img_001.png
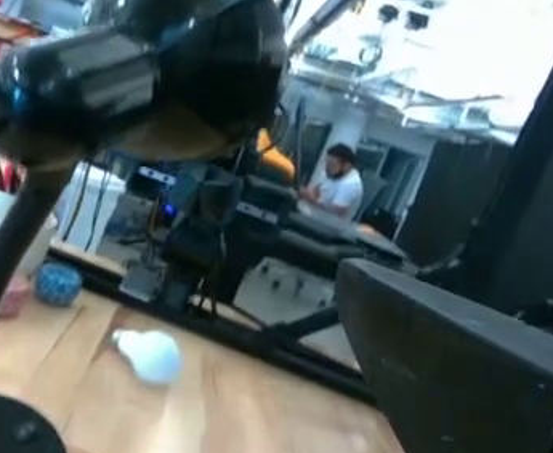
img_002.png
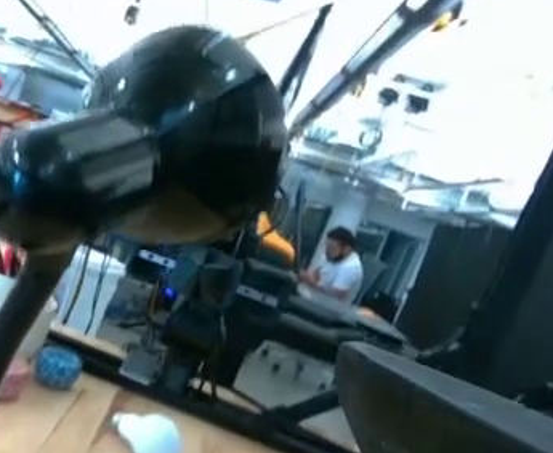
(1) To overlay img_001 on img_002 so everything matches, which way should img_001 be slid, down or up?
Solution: down
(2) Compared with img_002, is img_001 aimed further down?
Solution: yes
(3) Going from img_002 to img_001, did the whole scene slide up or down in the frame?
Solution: up
